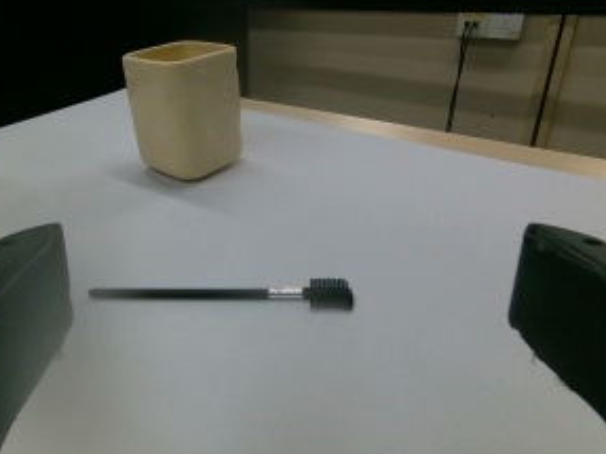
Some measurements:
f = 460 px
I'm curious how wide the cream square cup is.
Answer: 9.9 cm
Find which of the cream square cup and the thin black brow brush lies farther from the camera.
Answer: the cream square cup
